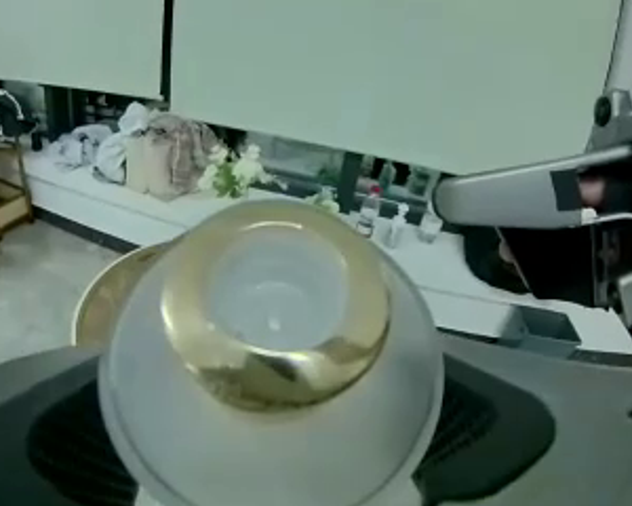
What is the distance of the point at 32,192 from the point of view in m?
1.36

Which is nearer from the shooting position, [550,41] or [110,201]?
[550,41]

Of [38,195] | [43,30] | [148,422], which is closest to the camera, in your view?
[148,422]

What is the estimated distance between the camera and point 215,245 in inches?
3.15

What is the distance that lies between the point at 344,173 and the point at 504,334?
3.093 feet

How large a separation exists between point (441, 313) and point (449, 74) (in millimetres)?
898

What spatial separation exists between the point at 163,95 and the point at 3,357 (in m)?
1.25

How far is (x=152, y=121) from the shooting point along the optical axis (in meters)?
1.13

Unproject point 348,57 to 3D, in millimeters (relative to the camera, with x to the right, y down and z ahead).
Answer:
(134, -687, 998)

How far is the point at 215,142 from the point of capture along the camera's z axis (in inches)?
48.69

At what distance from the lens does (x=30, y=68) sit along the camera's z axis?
113.4 cm

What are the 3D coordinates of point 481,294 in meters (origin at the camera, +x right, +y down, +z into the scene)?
(0.622, 0.170, 1.178)

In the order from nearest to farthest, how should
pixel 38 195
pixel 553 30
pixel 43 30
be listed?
1. pixel 553 30
2. pixel 43 30
3. pixel 38 195

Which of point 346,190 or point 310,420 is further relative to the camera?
point 346,190

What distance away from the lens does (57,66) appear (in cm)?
111.8

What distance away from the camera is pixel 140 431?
76mm

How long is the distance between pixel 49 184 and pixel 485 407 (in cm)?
191.0

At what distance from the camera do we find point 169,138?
43.45 inches

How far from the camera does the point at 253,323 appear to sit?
0.07 metres

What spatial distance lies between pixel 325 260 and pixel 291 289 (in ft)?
0.04

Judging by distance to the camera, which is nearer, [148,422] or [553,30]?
[148,422]

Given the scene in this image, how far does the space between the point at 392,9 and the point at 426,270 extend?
947mm

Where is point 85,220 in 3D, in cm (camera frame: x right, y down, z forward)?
(-116.9, -12.1, 137.4)
